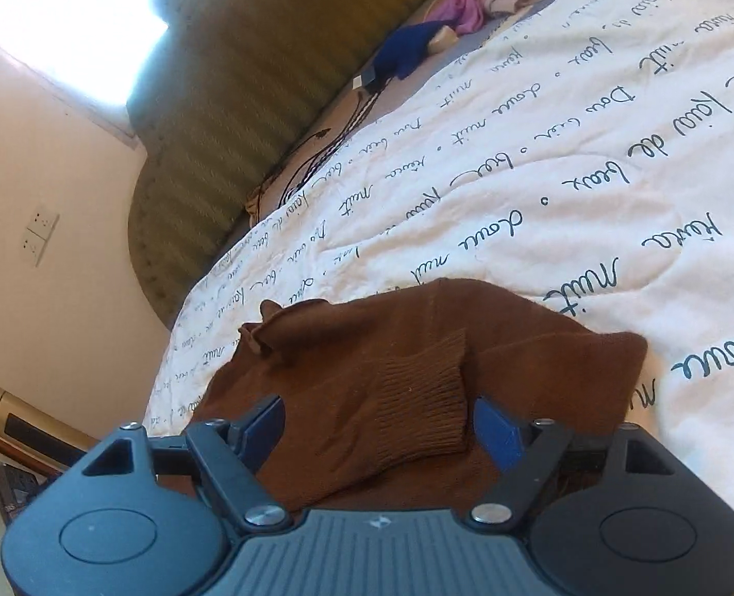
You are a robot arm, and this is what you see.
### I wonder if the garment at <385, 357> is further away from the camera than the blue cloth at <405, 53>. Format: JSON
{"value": false}

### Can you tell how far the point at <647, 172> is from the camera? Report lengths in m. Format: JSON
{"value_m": 0.16}

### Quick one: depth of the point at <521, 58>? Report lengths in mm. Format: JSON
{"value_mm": 291}

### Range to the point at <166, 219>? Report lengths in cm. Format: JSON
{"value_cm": 95}

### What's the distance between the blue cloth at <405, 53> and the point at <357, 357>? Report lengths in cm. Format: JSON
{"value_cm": 73}

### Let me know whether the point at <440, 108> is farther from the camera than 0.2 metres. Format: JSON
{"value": true}

